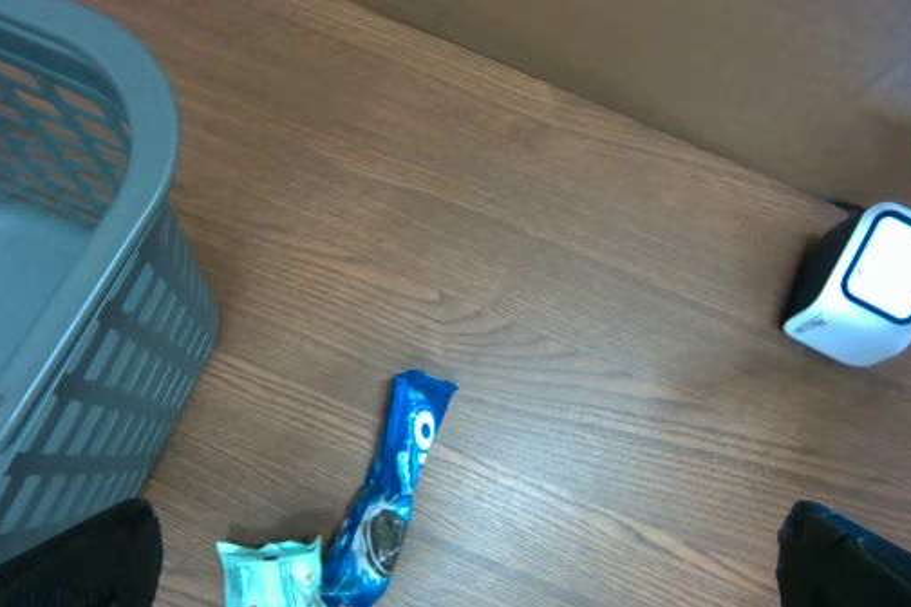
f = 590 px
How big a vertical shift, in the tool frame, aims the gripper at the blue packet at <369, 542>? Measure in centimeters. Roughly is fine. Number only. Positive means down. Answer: 26
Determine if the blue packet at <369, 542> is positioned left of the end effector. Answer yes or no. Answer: Yes
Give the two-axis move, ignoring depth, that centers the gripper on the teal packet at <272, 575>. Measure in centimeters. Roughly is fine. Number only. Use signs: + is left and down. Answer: (13, 27)
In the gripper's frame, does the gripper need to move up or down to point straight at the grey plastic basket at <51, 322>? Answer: down
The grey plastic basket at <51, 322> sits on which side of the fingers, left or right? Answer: left
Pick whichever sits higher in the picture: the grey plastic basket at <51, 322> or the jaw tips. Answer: The grey plastic basket at <51, 322>
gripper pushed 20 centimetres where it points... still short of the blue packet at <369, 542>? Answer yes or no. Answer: Yes
